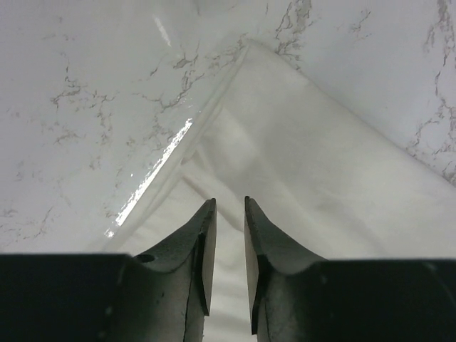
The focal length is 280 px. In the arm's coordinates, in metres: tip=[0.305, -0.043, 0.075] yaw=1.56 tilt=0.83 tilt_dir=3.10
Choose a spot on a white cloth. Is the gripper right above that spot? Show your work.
White cloth: at (328, 179)
Spot straight below the gripper: (227, 192)
Error right in the image ≈ 0.077 m
Error up in the image ≈ 0.009 m
Image right, in the arm's axes = (cos(yaw), sin(yaw)) = (cos(1.56), sin(1.56)) = (0.011, 1.000)
Image up, in the arm's axes = (-sin(yaw), cos(yaw)) = (-1.000, 0.011)
Move = error right * image right + error up * image up = 0.077 * (0.011, 1.000) + 0.009 * (-1.000, 0.011) = (-0.008, 0.077) m
Goal = tip + move = (0.305, -0.043) + (-0.008, 0.077) = (0.297, 0.034) m
Distance to move = sqrt((-0.008)^2 + 0.077^2) = 0.077 m
Lined up (within 0.02 m)? 0.077 >= 0.02, so no
